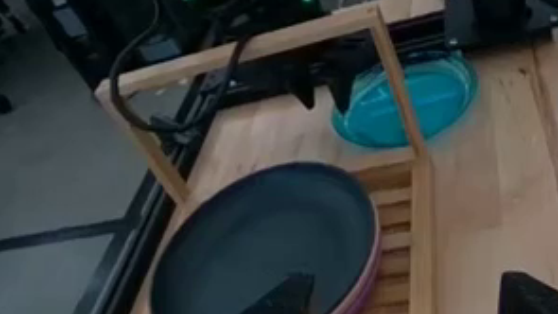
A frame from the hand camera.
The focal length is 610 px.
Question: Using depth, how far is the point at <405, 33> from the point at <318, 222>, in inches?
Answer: Around 12.7 inches, point to point.

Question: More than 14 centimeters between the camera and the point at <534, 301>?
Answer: no

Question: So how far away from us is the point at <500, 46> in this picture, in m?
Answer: Estimated at 0.653 meters.

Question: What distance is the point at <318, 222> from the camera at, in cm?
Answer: Approximately 51.1 centimeters.

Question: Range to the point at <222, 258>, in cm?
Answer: 53.1 centimeters, roughly.

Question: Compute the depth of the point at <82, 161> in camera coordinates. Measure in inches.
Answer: Approximately 117.6 inches.

